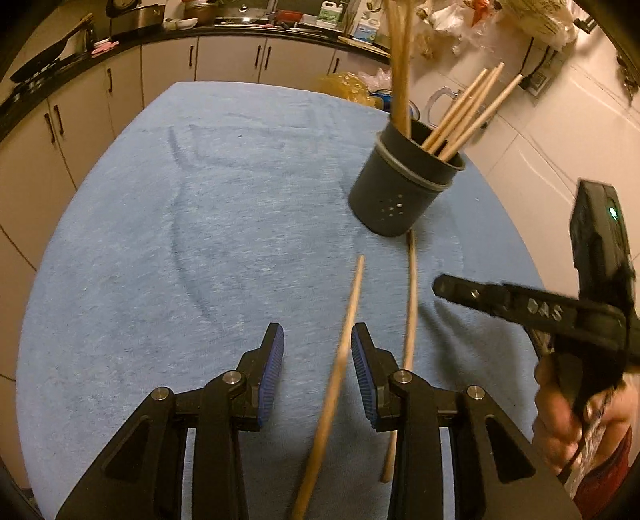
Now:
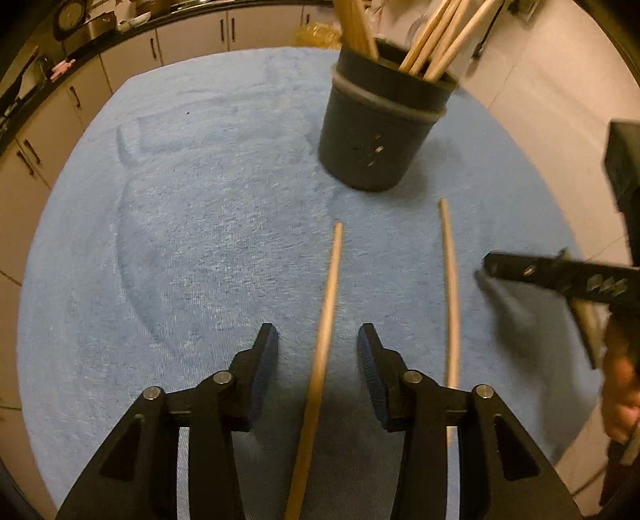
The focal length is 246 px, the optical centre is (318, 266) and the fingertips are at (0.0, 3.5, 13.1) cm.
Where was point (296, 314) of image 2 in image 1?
[326, 316]
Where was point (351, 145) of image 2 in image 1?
[378, 198]
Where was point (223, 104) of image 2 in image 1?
[271, 137]
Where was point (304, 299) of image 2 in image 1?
[333, 306]
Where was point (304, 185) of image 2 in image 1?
[336, 222]
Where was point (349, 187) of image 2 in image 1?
[369, 230]
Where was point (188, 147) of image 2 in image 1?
[241, 166]
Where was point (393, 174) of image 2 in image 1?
[403, 225]
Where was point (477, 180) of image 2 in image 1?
[466, 236]
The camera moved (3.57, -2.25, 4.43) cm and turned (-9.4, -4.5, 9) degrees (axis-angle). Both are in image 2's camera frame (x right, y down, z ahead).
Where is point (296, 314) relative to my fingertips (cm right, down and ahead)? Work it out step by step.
In image 1: (326, 316)
Lens distortion: small
With the camera's turn undone = (326, 316) rotated by (9.4, 4.5, -9) degrees = (350, 272)
Disparity in x = 350 - 296 = 54 px
Pixels from centre = 350 - 318 = 32 px
Depth = (focal length × move right - pixels from centre × move ahead) / disparity = (246 × 3.57 - 32 × 4.43) / 54 = (878.22 - 141.76) / 54 = 736.46 / 54 = 13.6 cm
Right of the camera = (x - centre x) × depth / focal length = (296 - 318) × 13.6 / 246 = -1.2 cm
Down from the camera = (y - centre y) × depth / focal length = (314 - 266) × 13.6 / 246 = 2.7 cm
Offset = (right, down, depth) - fingertips = (-1.2, 2.7, 13.6) - (0.0, 3.5, 13.1) = (-1.2, -0.8, 0.5) cm
Between the fingers? maybe
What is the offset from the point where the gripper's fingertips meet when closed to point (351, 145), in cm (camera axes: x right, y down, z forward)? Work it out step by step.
In image 1: (378, 198)
Lens distortion: small
With the camera's turn undone = (378, 198) rotated by (9.4, 4.5, -9) degrees = (388, 139)
Disparity in x = 388 - 351 = 37 px
Pixels from centre = 388 - 318 = 70 px
Depth = (focal length × move right - pixels from centre × move ahead) / disparity = (246 × 3.57 - 70 × 4.43) / 37 = (878.22 - 310.1) / 37 = 568.12 / 37 = 15.4 cm
Right of the camera ≈ 2.3 cm
Down from the camera ≈ -8.3 cm
Offset = (right, down, depth) - fingertips = (2.3, -8.3, 15.4) - (0.0, 3.5, 13.1) = (2.3, -11.8, 2.3) cm
Between the fingers? no
